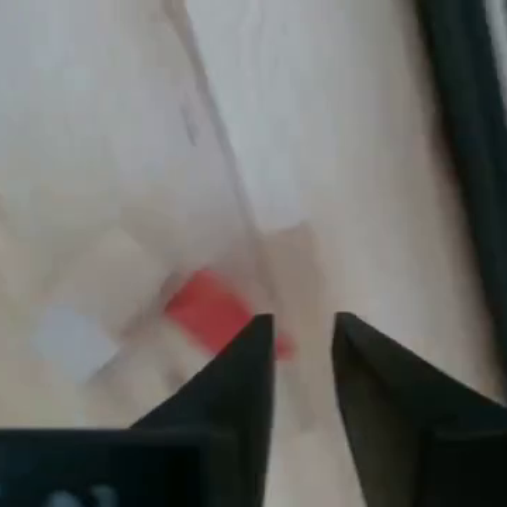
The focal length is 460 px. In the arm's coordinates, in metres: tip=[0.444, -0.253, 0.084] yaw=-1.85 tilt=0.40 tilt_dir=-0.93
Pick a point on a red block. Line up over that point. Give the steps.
Red block: pixel (207, 310)
Where the gripper would land: (237, 292)
Error right in the picture ~ -0.012 m
Error up in the picture ~ -0.006 m
Picture right, in the arm's axes = (cos(yaw), sin(yaw)) = (cos(-1.85), sin(-1.85)) = (-0.276, -0.961)
Picture up, in the arm's axes = (-sin(yaw), cos(yaw)) = (0.961, -0.276)
Move = error right * picture right + error up * picture up = -0.012 * (-0.276, -0.961) + (-0.006) * (0.961, -0.276) = (-0.002, 0.013) m
Target = tip + move = (0.444, -0.253) + (-0.002, 0.013) = (0.442, -0.240) m
Length of the move = sqrt((-0.002)**2 + 0.013**2) = 0.013 m
Lined up already (within 0.02 m)? 0.013 < 0.02, so yes
